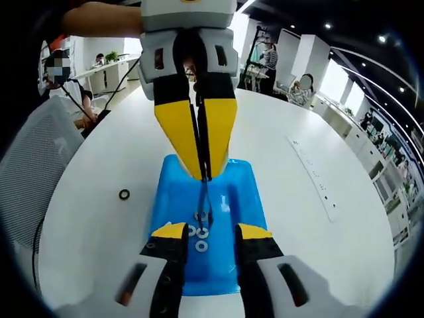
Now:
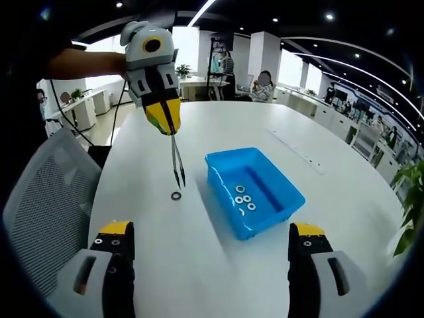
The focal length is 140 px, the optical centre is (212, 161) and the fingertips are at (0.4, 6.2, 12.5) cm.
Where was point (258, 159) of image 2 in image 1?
[245, 180]
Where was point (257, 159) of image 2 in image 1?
[244, 179]
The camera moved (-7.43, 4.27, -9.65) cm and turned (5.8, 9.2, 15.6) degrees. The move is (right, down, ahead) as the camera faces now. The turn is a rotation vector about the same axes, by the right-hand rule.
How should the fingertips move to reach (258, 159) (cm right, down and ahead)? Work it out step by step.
Match in image 1: (245, 180)
Lens distortion: small
Without the rotation = (245, 180) rotated by (-5.8, -9.2, -15.6) degrees = (228, 187)
Shift in x = 228 - 258 = -30 px
Pixels from centre = 228 - 212 = 16 px
Depth = (focal length * move right - pixels from centre * move ahead) / shift = (140 * (-7.43) - 16 * (-9.65)) / (-30) = (-1040.2 - (-154.4)) / (-30) = -885.8 / (-30) = 29.5 cm
Right of the camera ≈ 10.0 cm
Down from the camera ≈ -0.4 cm
From the fingertips = (right, down, depth) - fingertips = (10.0, -0.4, 29.5) - (0.4, 6.2, 12.5) = (9.6, -6.6, 17.0) cm
Would the fingertips close on that exact spot? no
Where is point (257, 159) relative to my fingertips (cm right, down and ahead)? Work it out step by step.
Match in image 1: (244, 179)
Lens distortion: small
Without the rotation = (244, 179) rotated by (-5.8, -9.2, -15.6) degrees = (227, 187)
Shift in x = 227 - 257 = -30 px
Pixels from centre = 227 - 212 = 15 px
Depth = (focal length * move right - pixels from centre * move ahead) / shift = (140 * (-7.43) - 15 * (-9.65)) / (-30) = (-1040.2 - (-144.75)) / (-30) = -895.45 / (-30) = 29.8 cm
Right of the camera ≈ 9.8 cm
Down from the camera ≈ -0.4 cm
From the fingertips = (right, down, depth) - fingertips = (9.8, -0.4, 29.8) - (0.4, 6.2, 12.5) = (9.4, -6.6, 17.3) cm
Would the fingertips close on that exact spot? no
